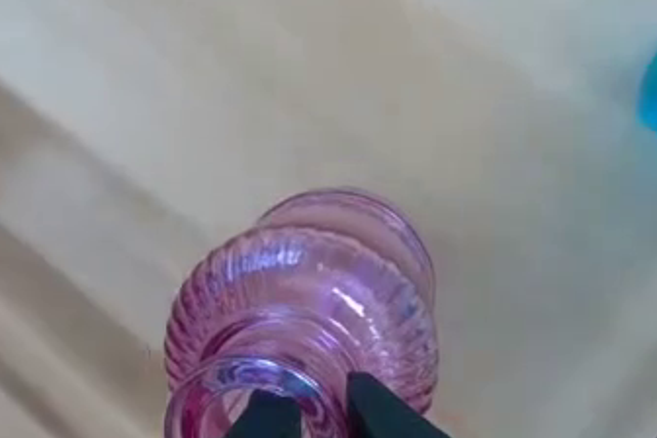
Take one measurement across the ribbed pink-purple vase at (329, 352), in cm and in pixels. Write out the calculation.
Physical size ≈ 5.4 cm
Opposite edges: (165, 352), (437, 352)
Apparent size = 437 − 165 = 272 px
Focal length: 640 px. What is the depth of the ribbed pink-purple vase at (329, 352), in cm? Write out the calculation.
Distance = focal length × physical size / apparent size = 640 × 5.4 / 272 = 12.7 cm
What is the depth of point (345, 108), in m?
0.238
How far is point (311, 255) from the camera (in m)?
0.125
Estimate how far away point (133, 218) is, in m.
0.406
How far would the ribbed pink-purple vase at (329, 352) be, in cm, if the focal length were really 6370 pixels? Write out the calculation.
Distance = focal length × physical size / apparent size = 6370 × 5.4 / 272 = 126.5 cm
